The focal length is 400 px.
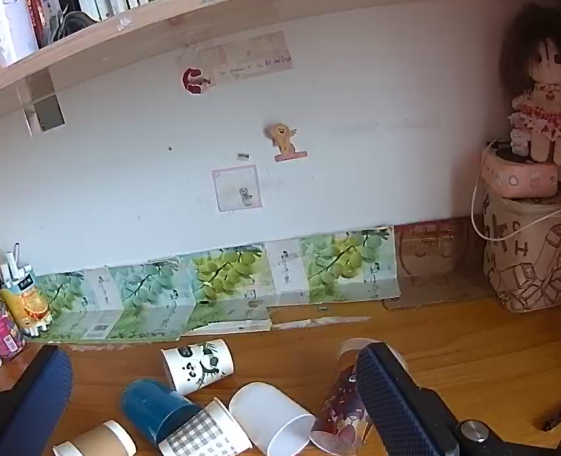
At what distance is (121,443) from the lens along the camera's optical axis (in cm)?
37.9

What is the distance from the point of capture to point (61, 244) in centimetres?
69.6

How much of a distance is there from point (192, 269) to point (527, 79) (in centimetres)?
62.4

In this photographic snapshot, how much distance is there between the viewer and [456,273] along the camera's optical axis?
2.097ft

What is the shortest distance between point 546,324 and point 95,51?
0.638m

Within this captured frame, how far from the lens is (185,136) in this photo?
597 mm

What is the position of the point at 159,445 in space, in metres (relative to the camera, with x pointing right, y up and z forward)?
(-0.121, -0.231, 0.369)

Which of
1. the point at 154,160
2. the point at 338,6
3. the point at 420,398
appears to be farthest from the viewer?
the point at 154,160

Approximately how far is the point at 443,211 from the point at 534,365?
282 mm

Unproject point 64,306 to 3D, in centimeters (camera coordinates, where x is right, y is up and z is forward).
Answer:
(-45.6, -16.9, 75.9)

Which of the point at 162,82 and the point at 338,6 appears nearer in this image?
the point at 338,6

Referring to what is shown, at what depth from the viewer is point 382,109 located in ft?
1.833

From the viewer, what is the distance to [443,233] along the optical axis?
62.6cm

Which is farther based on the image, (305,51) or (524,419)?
(305,51)

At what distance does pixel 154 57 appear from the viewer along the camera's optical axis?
1.779 feet

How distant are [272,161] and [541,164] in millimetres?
399

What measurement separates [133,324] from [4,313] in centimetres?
26.2

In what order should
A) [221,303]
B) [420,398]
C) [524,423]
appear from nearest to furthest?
1. [420,398]
2. [524,423]
3. [221,303]

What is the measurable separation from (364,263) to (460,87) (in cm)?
32.1

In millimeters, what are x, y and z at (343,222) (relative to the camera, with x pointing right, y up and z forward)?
(101, 9, 635)

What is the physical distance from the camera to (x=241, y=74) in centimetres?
55.2

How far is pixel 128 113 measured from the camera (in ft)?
1.921

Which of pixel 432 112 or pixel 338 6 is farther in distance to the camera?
pixel 432 112
